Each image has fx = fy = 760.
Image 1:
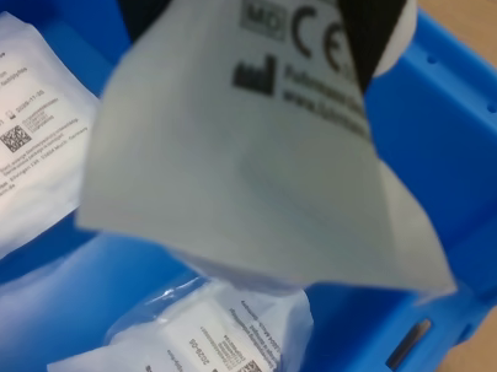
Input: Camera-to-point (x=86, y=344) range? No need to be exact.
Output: 10 inches.
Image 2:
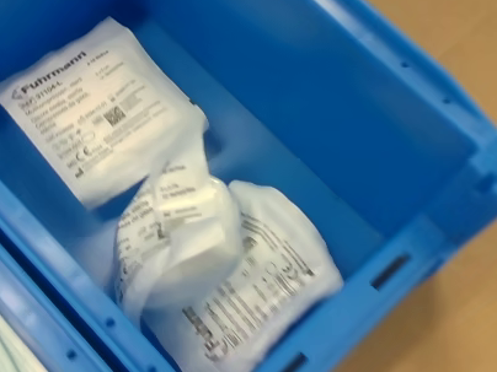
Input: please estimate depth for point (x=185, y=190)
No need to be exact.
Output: 12 inches.
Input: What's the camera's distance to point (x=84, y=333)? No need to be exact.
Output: 9 inches.
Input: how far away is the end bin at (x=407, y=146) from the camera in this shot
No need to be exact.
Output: 12 inches.
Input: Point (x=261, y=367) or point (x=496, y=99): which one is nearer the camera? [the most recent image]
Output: Point (x=261, y=367).
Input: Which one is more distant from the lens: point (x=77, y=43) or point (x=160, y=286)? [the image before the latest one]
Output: Point (x=77, y=43).
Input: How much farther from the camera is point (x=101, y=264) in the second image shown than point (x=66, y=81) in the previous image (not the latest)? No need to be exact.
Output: 3 inches.
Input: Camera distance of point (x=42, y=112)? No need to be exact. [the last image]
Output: 14 inches.
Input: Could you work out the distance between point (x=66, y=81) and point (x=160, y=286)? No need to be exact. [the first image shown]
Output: 3 inches.
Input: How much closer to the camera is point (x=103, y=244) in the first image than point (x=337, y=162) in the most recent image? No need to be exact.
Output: 3 inches.
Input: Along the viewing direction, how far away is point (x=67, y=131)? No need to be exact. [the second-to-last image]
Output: 11 inches.
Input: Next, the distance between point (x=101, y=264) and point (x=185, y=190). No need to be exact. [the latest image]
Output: 3 inches.
